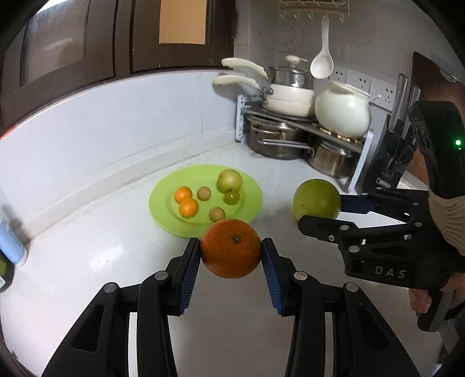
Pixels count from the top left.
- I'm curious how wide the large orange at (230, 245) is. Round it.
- about 0.04 m
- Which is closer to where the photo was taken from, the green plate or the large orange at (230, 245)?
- the large orange
